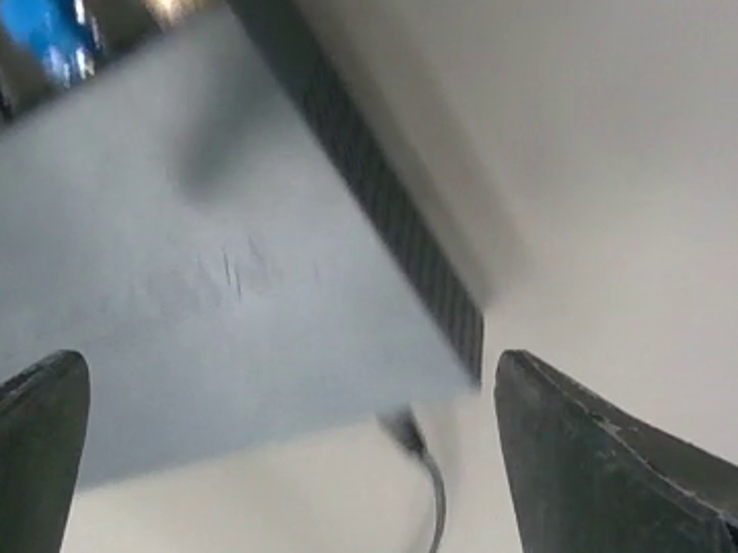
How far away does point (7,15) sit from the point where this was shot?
Point (7,15) sits about 15.4 cm away.
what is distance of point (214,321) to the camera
18.6 cm, roughly.
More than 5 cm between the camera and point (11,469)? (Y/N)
Y
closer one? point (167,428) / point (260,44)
Point (260,44), by the look of it.
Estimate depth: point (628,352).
About 20.3 cm.
